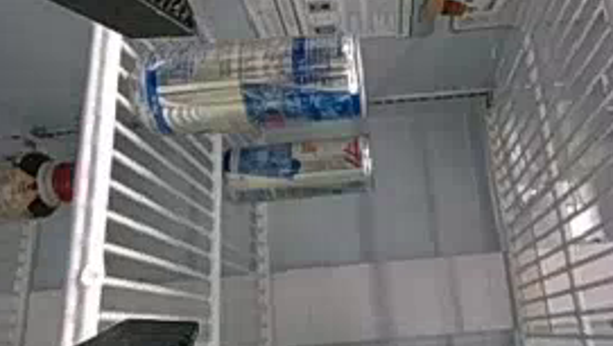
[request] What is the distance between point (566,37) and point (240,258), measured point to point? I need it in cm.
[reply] 41cm
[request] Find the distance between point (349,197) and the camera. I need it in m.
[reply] 0.60m
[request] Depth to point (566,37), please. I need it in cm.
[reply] 33cm
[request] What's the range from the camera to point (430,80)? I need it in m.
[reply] 0.54m
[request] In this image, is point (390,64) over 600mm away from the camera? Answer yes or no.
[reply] no
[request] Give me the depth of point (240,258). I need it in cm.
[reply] 58cm
